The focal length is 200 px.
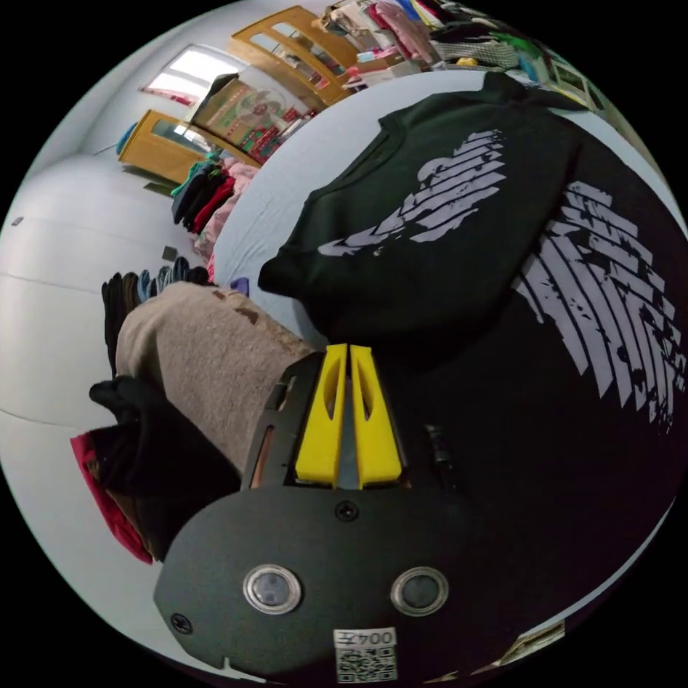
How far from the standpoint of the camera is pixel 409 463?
6.2 cm

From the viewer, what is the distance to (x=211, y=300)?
0.556ft

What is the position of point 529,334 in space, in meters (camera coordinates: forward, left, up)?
(0.118, -0.141, 0.009)

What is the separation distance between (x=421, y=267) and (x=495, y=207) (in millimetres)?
101

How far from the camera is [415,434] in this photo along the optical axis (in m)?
0.071

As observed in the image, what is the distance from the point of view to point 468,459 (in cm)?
13.0

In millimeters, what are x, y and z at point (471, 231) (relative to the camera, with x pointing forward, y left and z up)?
(152, -117, 105)

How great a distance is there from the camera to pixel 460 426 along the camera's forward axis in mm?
139

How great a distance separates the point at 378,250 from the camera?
204mm

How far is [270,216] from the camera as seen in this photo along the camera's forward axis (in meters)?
0.378

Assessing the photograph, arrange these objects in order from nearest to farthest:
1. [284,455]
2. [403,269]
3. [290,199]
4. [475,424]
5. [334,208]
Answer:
[284,455], [475,424], [403,269], [334,208], [290,199]

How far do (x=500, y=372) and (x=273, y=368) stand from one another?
173 mm

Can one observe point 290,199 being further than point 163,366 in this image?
Yes

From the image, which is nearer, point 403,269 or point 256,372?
point 256,372

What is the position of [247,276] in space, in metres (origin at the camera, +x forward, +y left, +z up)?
(0.385, 0.199, 0.140)

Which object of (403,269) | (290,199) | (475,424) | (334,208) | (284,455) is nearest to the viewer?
(284,455)

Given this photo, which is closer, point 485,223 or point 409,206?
point 485,223

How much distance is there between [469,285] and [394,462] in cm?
15.4

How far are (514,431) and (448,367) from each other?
0.248 feet

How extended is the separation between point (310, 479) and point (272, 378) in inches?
3.87

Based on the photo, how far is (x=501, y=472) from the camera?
0.112 meters

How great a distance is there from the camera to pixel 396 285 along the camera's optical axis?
0.601 feet

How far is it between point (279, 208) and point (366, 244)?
0.275 m
